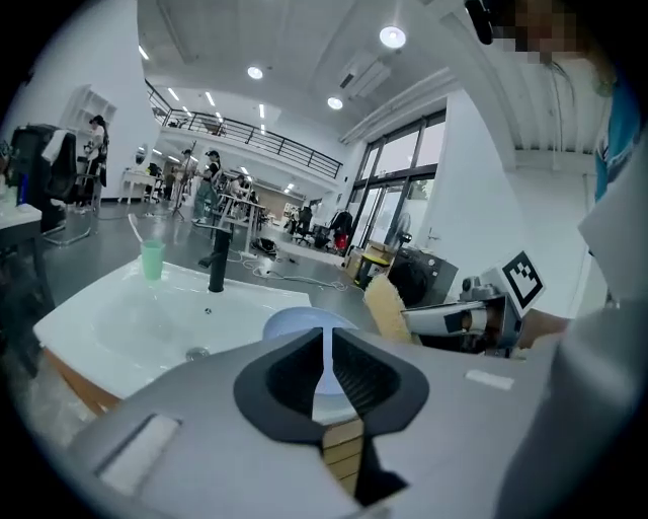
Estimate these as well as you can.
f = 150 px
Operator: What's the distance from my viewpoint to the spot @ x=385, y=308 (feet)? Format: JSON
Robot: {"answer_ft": 0.6}
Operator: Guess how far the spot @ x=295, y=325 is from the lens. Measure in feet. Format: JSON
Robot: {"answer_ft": 1.2}
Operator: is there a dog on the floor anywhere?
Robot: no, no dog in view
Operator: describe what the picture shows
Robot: A wide-angle gripper view of a white sink with a black faucet and a light blue round item near the jaws, in a big bright workspace with people and equipment in the background.
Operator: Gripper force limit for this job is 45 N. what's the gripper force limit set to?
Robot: 45 N
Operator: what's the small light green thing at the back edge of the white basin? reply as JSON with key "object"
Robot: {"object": "cup"}
